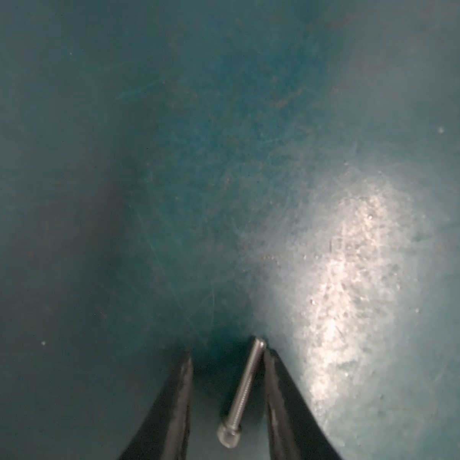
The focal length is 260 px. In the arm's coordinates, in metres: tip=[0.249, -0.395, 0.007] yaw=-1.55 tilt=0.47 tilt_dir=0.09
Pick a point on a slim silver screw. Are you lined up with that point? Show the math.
Slim silver screw: pixel (229, 430)
Spot straight below the gripper: (226, 370)
Gap right in the picture ≈ 0.001 m
Gap up in the picture ≈ -0.019 m
Picture right, in the arm's axes = (cos(yaw), sin(yaw)) = (cos(-1.55), sin(-1.55)) = (0.021, -1.000)
Picture up, in the arm's axes = (-sin(yaw), cos(yaw)) = (1.000, 0.021)
Move = gap right × picture right + gap up × picture up = 0.001 × (0.021, -1.000) + (-0.019) × (1.000, 0.021) = (-0.019, -0.001) m
Goal = tip + move = (0.249, -0.395) + (-0.019, -0.001) = (0.230, -0.396) m
Length of the move = √((-0.019)² + (-0.001)²) = 0.019 m
Lined up (within 0.02 m)? 0.019 < 0.02, so yes
